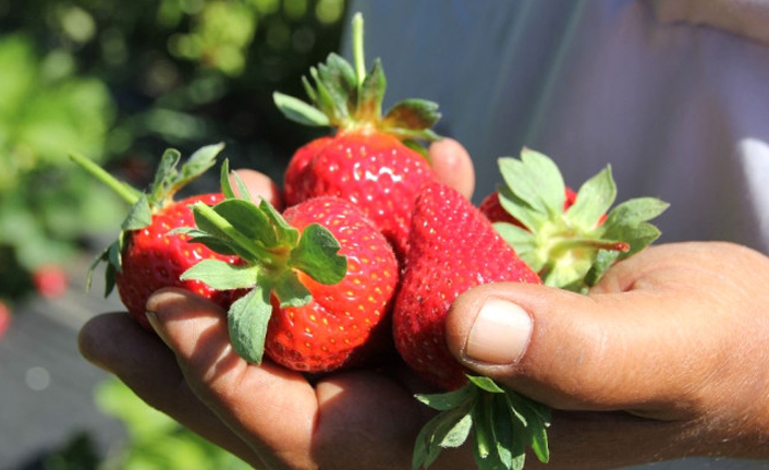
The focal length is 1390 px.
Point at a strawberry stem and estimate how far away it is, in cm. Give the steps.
Position in the image: (237, 236)
Edge pixels: (193, 204), (279, 266)
Apparent span = √((279 - 193)² + (266 - 204)²) = 106 px
Real span ≈ 2.3 cm
Distance = focal length · real span / apparent span = 1390 · 2.3 / 106 = 30.2 cm
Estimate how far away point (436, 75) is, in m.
0.438
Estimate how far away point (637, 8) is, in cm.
35.9
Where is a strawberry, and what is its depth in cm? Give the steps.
Position in the image: (359, 143)
Edge pixels: (329, 56), (401, 254)
Apparent span = √((401 - 329)² + (254 - 56)²) = 211 px
Real span ≈ 5.4 cm
Distance = focal length · real span / apparent span = 1390 · 5.4 / 211 = 35.6 cm
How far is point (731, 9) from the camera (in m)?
0.333
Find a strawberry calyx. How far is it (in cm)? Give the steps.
Position in the image: (260, 262)
Edge pixels: (221, 170), (291, 305)
Apparent span = √((291 - 221)² + (305 - 170)²) = 152 px
Real span ≈ 3.3 cm
Distance = focal length · real span / apparent span = 1390 · 3.3 / 152 = 30.2 cm
